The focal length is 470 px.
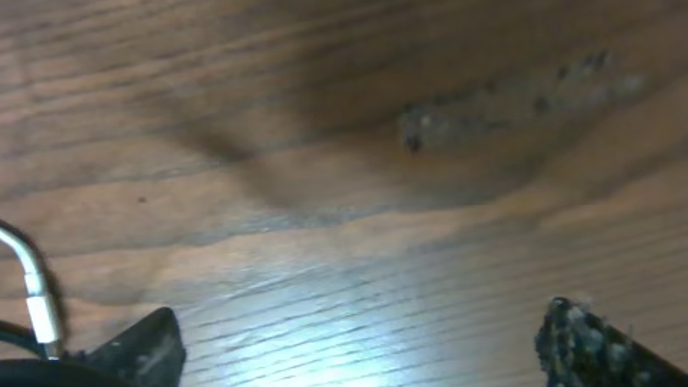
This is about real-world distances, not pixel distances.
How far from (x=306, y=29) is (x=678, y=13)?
5.00 inches

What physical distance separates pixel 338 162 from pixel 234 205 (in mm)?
41

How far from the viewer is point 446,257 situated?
0.540 ft

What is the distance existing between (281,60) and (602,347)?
5.10 inches

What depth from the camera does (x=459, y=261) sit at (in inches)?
6.47

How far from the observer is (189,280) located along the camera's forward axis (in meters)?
0.171

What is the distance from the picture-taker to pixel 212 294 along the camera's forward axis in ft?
0.561

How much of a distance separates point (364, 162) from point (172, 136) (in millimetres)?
69

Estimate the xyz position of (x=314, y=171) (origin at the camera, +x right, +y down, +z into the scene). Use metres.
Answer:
(-0.010, -0.008, 0.165)

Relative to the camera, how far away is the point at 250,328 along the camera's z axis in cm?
17.1

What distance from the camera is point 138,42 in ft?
0.543

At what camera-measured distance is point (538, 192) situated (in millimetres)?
161

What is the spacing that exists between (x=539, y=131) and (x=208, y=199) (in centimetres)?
11.9

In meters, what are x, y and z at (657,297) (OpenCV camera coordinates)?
(0.110, 0.037, 0.161)

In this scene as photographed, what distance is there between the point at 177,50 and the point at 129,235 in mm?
69

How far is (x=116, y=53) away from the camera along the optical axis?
0.166 metres

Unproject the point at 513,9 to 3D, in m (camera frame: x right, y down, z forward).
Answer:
(0.058, -0.063, 0.156)

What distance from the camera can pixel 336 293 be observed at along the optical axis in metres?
0.168
